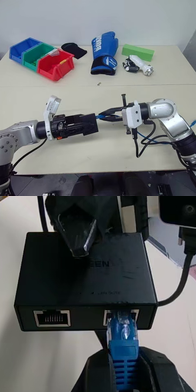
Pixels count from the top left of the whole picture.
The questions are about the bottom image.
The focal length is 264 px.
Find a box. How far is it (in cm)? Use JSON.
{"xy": [87, 273], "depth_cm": 11.7}
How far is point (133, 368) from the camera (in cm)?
9.1
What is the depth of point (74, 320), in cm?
11.5
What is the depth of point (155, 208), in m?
0.16
